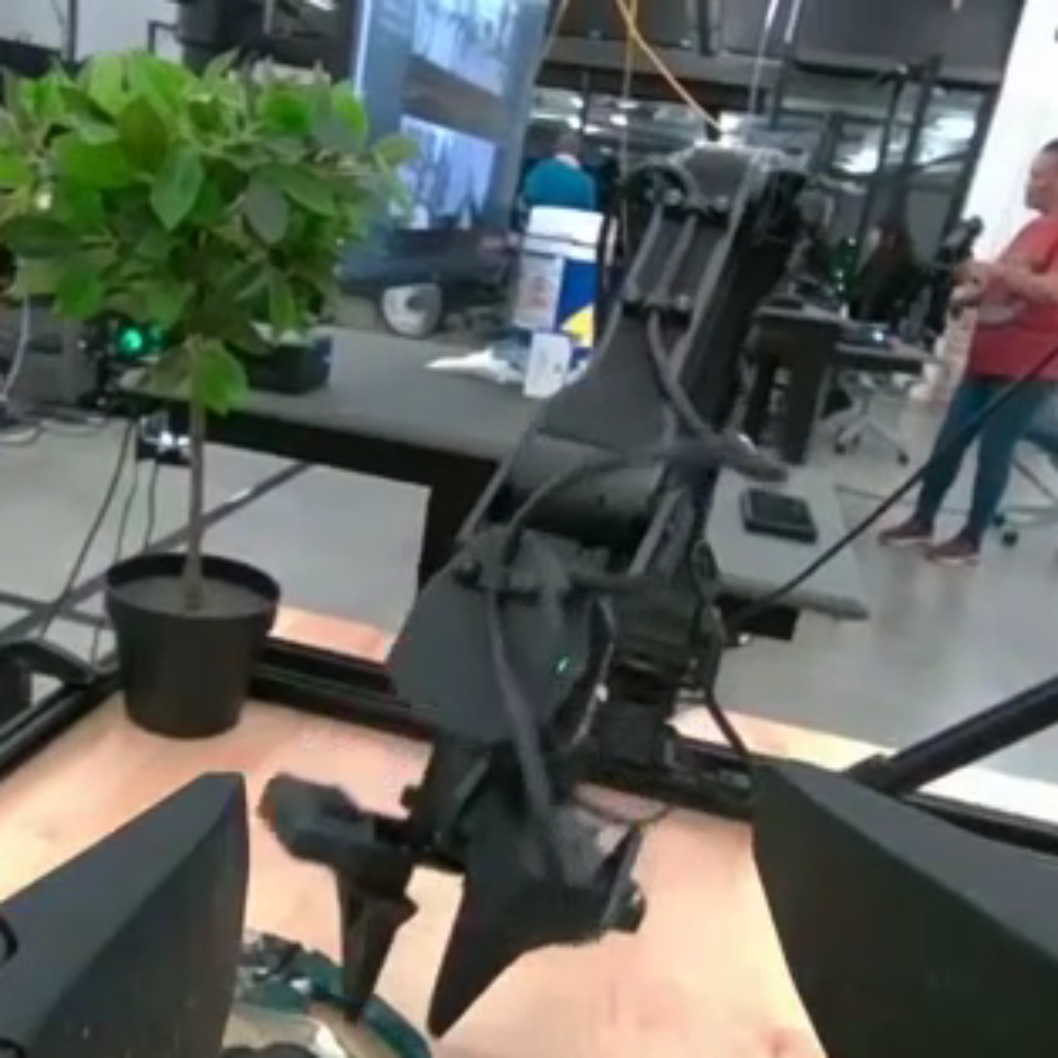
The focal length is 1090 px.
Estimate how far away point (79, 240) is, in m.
0.595
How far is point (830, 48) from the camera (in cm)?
461.2
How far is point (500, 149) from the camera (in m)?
1.459
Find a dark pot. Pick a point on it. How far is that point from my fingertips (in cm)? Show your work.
Where the fingertips would meet: at (493, 805), depth ≈ 11.0 cm
Dark pot: at (187, 651), depth ≈ 72.3 cm
Forward = object depth - fingertip depth = 72.3 - 11.0 = 61.3 cm
Right of the fingertips ≈ -14.6 cm
Down from the fingertips ≈ 0.6 cm
Straight-line distance = sqrt(forward^2 + right^2 + down^2) = sqrt(61.3^2 + (-14.6)^2 + 0.6^2) = 63.0 cm
